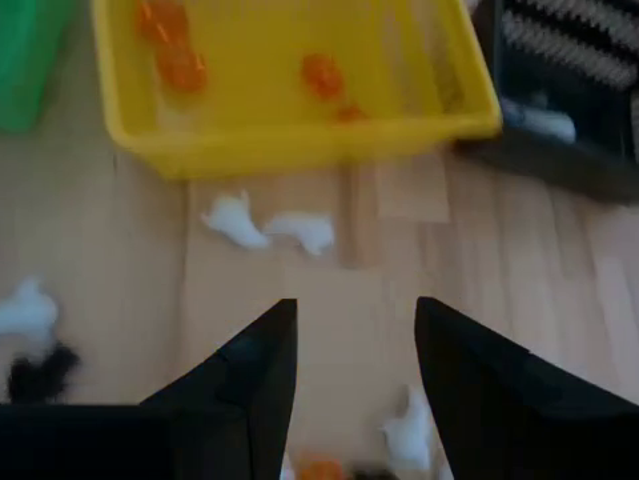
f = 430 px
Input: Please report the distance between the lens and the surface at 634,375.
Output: 9.7 in, roughly.
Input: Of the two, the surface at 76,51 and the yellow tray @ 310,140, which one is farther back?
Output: The surface at 76,51 is further.
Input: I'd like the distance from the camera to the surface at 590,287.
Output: Somewhere near 10.0 in.
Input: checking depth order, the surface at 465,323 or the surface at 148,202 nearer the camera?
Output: The surface at 465,323.
